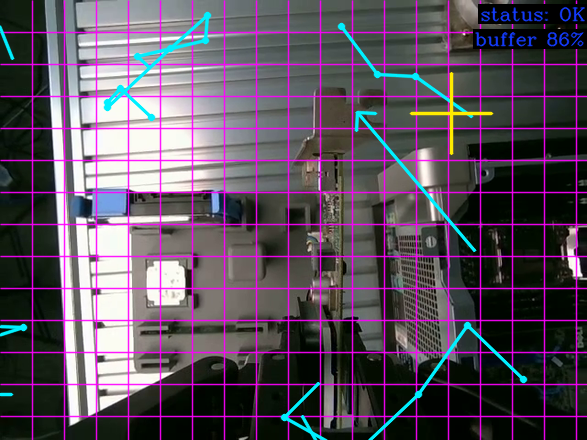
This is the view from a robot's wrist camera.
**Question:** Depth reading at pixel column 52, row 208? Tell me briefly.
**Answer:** 1242 mm.

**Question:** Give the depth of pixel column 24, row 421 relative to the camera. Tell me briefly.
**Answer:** Looks like 1251 mm.

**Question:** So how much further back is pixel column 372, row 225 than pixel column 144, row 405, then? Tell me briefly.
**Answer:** I'd say 352 mm.

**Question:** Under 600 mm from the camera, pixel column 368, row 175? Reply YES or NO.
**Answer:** YES

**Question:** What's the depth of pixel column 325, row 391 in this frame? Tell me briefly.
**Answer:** The depth is 129 mm.

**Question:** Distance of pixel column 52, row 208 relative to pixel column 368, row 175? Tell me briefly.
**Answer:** My estimate is 1226 mm.

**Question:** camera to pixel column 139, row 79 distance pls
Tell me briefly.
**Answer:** Looks like 440 mm.

